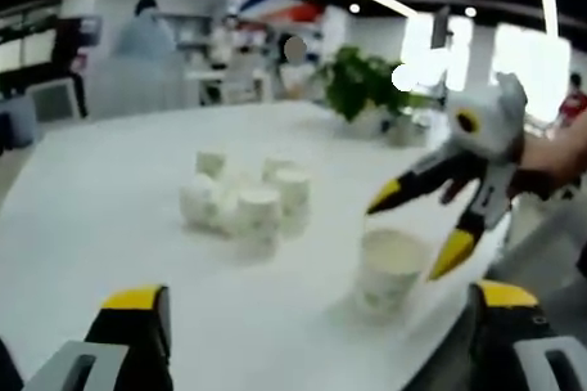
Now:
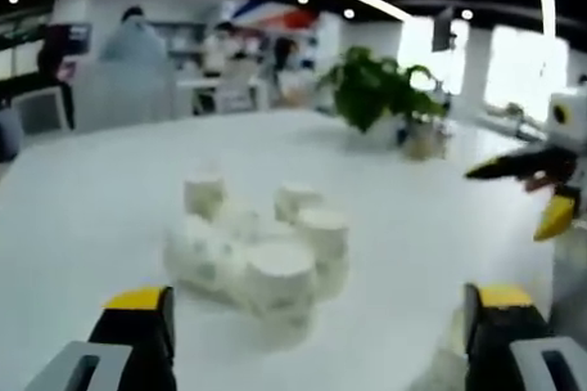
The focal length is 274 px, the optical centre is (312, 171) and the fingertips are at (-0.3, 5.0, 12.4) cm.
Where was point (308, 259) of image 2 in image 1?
[275, 195]
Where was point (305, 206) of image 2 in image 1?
[281, 168]
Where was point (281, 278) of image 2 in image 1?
[256, 206]
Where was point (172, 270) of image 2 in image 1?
[186, 213]
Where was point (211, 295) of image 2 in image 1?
[211, 229]
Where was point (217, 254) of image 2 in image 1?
[218, 197]
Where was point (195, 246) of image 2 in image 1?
[204, 193]
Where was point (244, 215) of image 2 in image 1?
[239, 175]
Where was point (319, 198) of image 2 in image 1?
[295, 164]
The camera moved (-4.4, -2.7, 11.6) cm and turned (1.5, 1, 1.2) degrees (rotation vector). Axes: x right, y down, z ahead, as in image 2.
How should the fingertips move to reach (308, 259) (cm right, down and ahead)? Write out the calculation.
In image 1: (275, 195)
Lens distortion: small
With the camera's turn undone = (275, 195) rotated by (-1.5, -1, -1.2) degrees = (271, 203)
Disparity in y = 203 - 259 = -56 px
Pixels from centre = 203 - 171 = 32 px
Depth = (focal length * move down - pixels from centre * move ahead) / disparity = (274 * (-2.7) - 32 * 11.6) / (-56) = (-739.8 - 371.2) / (-56) = -1111 / (-56) = 19.8 cm
Right of the camera ~ -0.3 cm
Down from the camera ~ 6.6 cm
From the fingertips = (right, down, depth) - fingertips = (-0.3, 6.6, 19.8) - (-0.3, 5.0, 12.4) = (0.0, 1.6, 7.4) cm
Would the fingertips close on that exact spot? no
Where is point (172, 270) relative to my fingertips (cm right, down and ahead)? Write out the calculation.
In image 1: (186, 213)
Lens distortion: too large to triangulate
Estimated depth ~ 23.2 cm
Right of the camera ~ -13.8 cm
Down from the camera ~ 9.8 cm
From the fingertips = (right, down, depth) - fingertips = (-13.8, 9.8, 23.2) - (-0.3, 5.0, 12.4) = (-13.5, 4.8, 10.8) cm
Would the fingertips close on that exact spot? no
